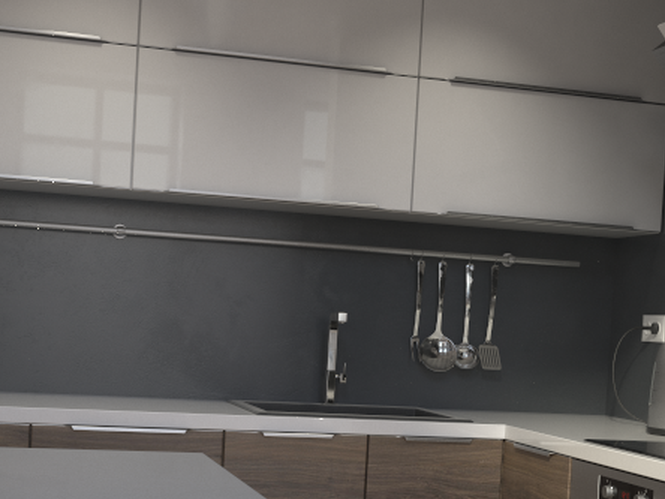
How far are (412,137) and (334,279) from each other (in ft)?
1.79

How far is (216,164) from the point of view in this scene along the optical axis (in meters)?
3.83

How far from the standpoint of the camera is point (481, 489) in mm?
3690

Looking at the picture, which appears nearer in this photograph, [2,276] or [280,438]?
[280,438]

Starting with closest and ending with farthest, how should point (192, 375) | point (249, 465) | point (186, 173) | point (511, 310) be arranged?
point (249, 465), point (186, 173), point (192, 375), point (511, 310)

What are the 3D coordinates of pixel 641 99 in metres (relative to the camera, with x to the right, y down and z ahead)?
(0.96, -0.46, 4.15)

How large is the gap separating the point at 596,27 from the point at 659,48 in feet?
2.19

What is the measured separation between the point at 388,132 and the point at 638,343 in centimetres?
109

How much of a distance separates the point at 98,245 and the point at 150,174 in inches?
15.3

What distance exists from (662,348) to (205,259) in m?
1.41

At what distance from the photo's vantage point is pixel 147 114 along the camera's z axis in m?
3.79

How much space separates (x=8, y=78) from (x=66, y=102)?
0.54 ft

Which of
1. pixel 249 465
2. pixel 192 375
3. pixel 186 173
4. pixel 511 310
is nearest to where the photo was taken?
pixel 249 465

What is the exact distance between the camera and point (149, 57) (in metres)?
3.80

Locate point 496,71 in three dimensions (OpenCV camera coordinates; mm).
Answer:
(494, -533, 4048)

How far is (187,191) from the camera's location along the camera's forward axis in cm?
379

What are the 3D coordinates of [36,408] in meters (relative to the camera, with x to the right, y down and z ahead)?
(-0.76, 0.41, 3.40)

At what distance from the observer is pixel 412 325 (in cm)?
429

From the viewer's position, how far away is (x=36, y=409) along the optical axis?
3.40 m

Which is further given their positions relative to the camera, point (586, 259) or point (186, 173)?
point (586, 259)

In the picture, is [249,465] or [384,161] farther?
[384,161]

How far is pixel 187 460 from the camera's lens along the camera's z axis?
235 centimetres

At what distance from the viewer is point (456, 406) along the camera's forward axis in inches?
170
